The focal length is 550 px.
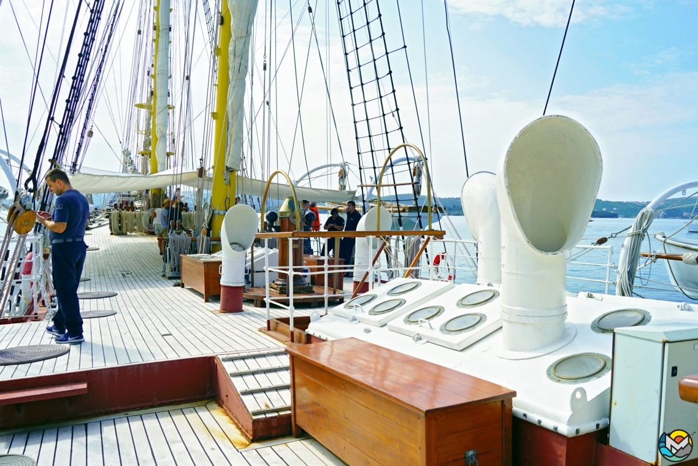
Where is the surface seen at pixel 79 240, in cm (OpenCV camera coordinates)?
(-235, 6, 484)

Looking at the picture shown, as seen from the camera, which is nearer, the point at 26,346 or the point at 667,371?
the point at 667,371

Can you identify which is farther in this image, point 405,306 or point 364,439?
point 405,306

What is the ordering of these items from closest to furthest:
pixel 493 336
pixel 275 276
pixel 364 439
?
pixel 364 439, pixel 493 336, pixel 275 276

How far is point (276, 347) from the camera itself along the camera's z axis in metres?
5.06

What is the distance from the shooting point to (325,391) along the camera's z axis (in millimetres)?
3191

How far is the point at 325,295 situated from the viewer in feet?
17.9

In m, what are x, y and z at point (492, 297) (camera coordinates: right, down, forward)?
(1.06, 0.48, 4.10)

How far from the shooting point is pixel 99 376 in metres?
4.23

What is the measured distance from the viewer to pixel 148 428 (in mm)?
3918

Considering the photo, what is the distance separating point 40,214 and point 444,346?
11.9ft

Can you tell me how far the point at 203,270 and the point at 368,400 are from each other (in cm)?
586

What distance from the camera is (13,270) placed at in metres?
5.11

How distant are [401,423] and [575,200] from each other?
167 cm

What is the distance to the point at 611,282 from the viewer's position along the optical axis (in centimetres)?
494

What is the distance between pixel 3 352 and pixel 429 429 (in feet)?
13.0

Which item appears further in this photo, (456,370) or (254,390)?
(254,390)

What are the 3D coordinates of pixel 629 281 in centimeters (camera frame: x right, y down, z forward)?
(339, 58, 671)

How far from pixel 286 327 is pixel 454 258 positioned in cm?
243

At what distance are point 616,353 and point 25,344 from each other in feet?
16.0

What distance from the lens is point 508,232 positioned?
3.07 metres

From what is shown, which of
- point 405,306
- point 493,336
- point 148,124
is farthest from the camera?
point 148,124

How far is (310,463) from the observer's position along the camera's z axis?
326cm
